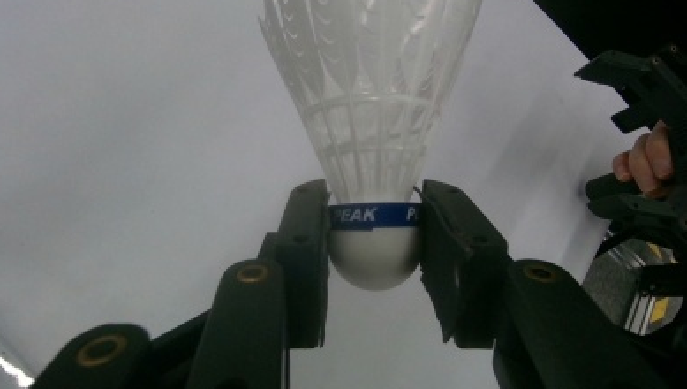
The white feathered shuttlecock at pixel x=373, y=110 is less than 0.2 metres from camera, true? yes
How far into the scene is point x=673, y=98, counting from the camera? 0.250 metres
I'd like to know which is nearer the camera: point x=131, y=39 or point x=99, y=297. point x=99, y=297
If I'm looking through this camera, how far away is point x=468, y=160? 0.324 metres
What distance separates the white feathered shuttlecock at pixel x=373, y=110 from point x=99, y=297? 0.196 metres
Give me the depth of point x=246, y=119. 0.260 metres
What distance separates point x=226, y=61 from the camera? 0.266 metres
